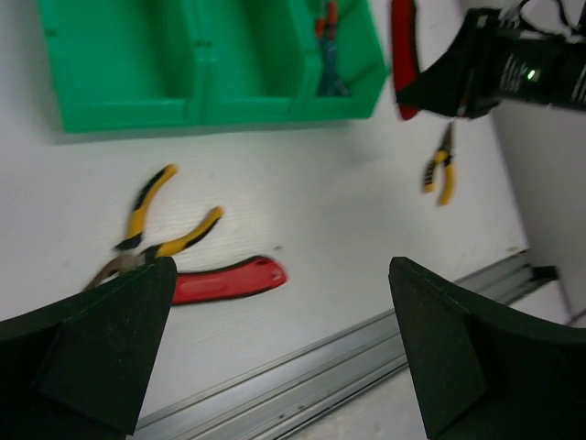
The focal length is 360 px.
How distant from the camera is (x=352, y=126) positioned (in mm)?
502

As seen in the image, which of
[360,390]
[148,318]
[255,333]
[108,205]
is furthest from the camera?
[360,390]

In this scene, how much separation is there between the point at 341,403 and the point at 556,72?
0.394 meters

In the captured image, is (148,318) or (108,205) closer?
(148,318)

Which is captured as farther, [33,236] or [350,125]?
[350,125]

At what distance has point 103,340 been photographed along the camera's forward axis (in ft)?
0.310

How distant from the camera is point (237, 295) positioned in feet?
1.158

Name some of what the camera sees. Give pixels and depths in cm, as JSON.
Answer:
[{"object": "red utility knife", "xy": [224, 280], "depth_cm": 34.7}, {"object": "red-and-black utility knife", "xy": [403, 55], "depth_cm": 38.7}]

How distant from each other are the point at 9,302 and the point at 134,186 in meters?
0.135

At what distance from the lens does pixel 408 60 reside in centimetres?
38.8

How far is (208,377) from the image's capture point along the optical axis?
13.45 inches

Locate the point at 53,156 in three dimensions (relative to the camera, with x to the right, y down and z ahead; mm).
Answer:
(-211, -60, 309)

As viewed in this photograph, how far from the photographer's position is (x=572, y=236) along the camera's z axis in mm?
672

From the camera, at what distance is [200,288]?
335mm

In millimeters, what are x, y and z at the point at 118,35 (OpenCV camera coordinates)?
(-178, -191, 357)

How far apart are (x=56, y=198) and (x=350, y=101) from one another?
335 mm

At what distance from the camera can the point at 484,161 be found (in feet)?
2.177

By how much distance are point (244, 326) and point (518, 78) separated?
0.352 metres
